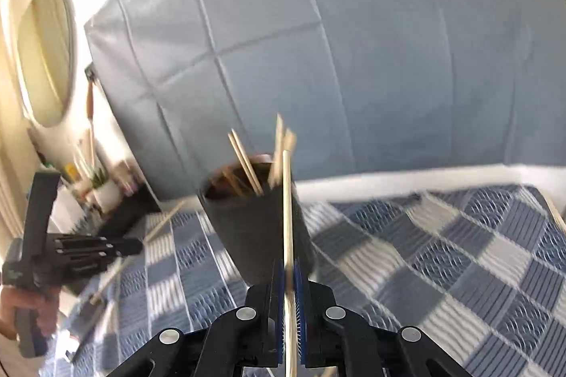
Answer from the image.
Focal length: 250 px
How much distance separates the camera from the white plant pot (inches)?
22.5 inches, roughly.
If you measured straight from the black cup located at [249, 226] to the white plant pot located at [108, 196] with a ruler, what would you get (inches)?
~22.3 inches
